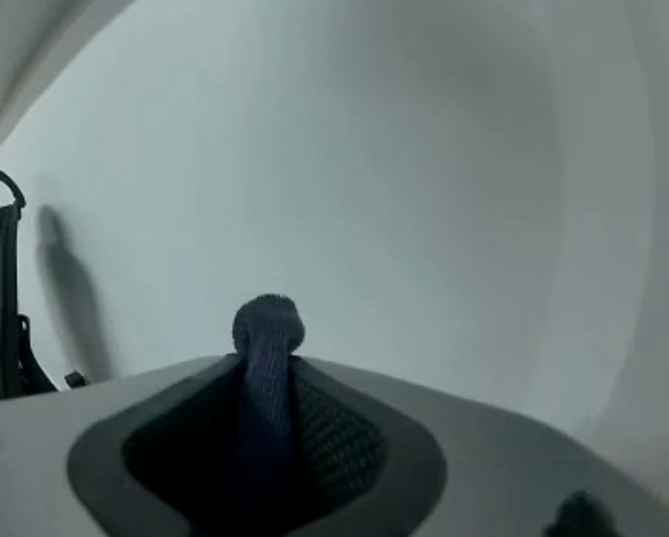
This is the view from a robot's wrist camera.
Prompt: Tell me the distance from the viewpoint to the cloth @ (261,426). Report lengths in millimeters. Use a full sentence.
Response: Looking through the camera, the cloth @ (261,426) is about 93 millimeters away.

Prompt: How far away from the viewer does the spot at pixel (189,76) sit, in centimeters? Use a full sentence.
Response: The spot at pixel (189,76) appears at a camera distance of 27.8 centimeters.

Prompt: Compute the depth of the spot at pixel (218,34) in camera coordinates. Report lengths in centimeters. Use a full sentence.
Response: The estimated depth of the spot at pixel (218,34) from the camera is 25.0 centimeters.

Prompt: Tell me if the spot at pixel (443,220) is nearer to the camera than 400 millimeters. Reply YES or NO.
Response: YES

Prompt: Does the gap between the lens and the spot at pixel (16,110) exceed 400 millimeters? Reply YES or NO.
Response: YES

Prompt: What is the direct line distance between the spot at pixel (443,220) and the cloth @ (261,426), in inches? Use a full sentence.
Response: The vector from the spot at pixel (443,220) to the cloth @ (261,426) has a length of 8.8 inches.

